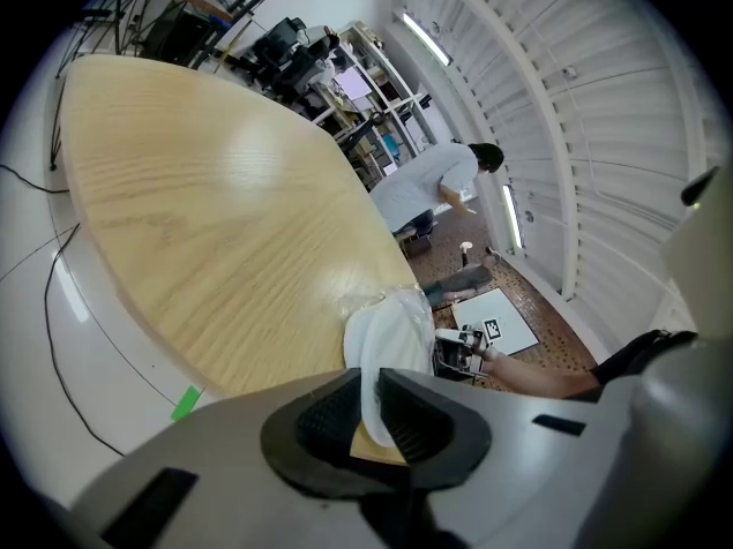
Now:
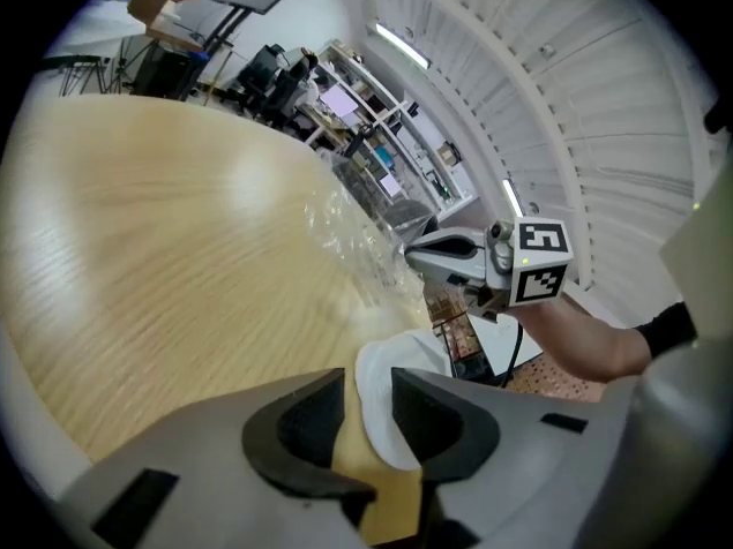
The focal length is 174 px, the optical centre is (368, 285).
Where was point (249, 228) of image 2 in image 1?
[313, 223]
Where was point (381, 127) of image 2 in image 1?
[391, 115]
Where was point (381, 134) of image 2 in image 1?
[390, 122]
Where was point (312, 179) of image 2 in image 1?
[339, 173]
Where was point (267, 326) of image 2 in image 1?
[335, 300]
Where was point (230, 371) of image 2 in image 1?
[321, 328]
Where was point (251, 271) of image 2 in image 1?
[321, 259]
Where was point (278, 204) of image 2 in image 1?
[324, 201]
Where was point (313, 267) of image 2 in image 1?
[351, 257]
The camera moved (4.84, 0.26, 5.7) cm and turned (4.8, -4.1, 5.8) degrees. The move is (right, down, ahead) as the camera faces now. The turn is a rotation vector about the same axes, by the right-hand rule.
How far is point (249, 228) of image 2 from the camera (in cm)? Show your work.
Same point in image 1: (313, 223)
Lens distortion: too large to triangulate
Depth by eye: about 12.6 cm
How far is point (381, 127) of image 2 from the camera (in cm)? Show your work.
Same point in image 1: (391, 115)
Lens distortion: too large to triangulate
Depth by eye: about 243.2 cm
